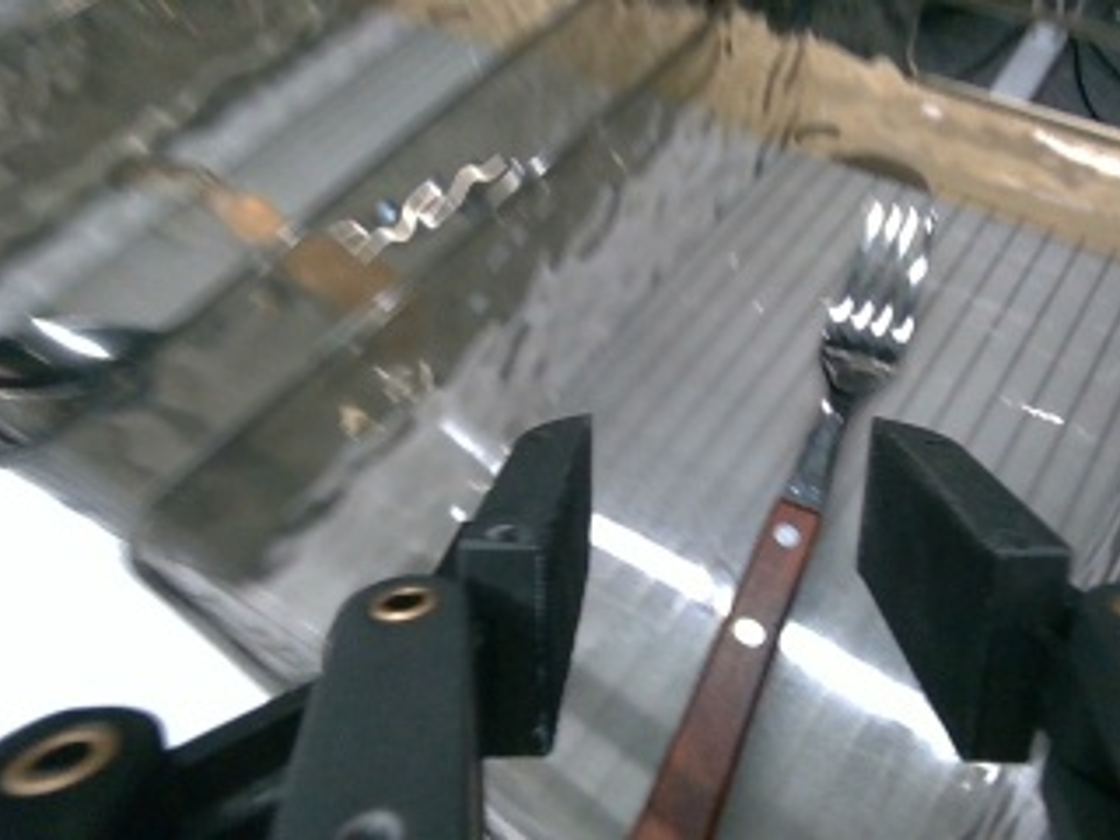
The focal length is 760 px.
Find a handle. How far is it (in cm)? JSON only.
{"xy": [687, 796], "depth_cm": 16.8}
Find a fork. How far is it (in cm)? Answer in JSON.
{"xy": [869, 327], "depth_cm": 22.6}
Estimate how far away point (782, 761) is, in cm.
17.5
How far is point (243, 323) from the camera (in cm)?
16.8
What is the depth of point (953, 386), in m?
0.226
